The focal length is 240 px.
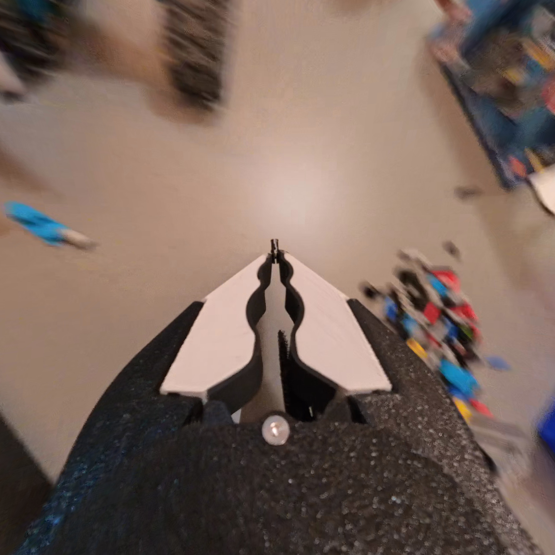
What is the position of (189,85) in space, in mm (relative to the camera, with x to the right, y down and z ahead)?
(-63, -137, 170)

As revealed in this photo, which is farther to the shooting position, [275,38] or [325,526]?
[275,38]

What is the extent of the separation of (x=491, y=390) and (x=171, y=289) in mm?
286

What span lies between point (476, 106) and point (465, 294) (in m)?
0.19

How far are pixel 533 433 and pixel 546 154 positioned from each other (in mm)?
251

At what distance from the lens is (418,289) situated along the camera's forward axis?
0.667 feet

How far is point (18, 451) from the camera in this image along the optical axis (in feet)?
0.45

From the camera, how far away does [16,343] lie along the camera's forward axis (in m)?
0.15

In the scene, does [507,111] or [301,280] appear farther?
[507,111]

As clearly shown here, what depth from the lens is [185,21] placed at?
14.3 centimetres

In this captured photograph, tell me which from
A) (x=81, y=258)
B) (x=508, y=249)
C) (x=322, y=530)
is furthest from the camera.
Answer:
(x=508, y=249)

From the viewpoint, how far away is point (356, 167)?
211 mm

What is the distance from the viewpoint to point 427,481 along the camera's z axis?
0.04m

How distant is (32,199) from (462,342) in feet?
1.13

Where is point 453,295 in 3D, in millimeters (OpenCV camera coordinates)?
(155, 16, 207)

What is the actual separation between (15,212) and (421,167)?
0.32 meters

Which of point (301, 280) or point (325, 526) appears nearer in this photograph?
point (325, 526)

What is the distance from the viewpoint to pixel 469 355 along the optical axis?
20.3 centimetres

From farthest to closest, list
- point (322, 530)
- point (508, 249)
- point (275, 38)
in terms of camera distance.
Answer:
point (508, 249) > point (275, 38) > point (322, 530)

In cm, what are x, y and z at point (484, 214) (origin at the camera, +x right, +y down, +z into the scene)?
(20.4, -6.2, 23.3)

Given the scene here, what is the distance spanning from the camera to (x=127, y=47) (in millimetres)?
184

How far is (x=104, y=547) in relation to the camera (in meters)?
0.04

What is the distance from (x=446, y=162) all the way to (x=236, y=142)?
20.3 centimetres
